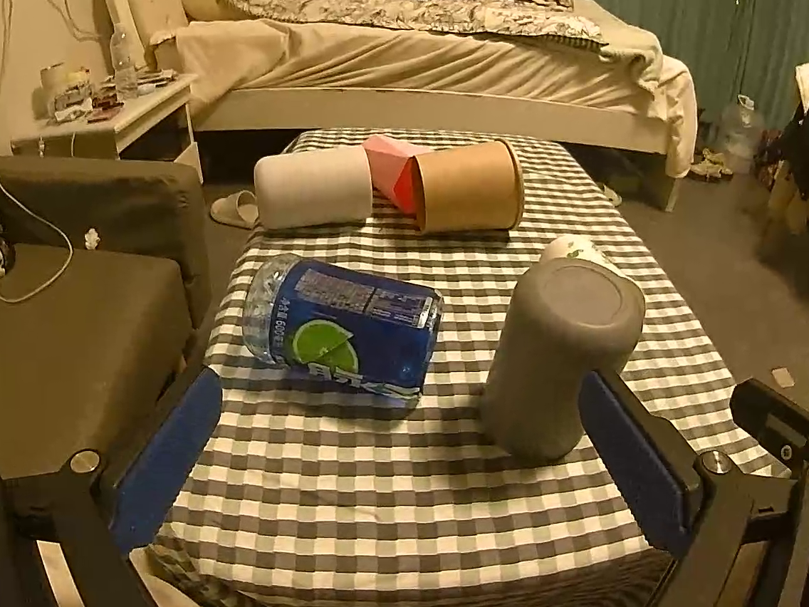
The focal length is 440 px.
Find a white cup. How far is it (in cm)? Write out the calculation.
Position in the image: (312, 188)
Opposite edges: (255, 195), (371, 182)
Apparent size = √((371 − 255)² + (195 − 182)²) = 117 px
True size ≈ 10.3 cm
Depth = focal length × true size / apparent size = 440 × 10.3 / 117 = 38.7 cm
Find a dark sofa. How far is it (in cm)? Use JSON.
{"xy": [24, 313], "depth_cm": 52.4}
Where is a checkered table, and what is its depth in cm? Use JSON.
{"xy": [387, 499], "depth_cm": 20.1}
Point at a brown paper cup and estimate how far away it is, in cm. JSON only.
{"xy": [469, 187], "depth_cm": 36.7}
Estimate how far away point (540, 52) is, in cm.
126.2
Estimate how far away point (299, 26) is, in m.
1.277
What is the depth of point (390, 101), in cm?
131.9
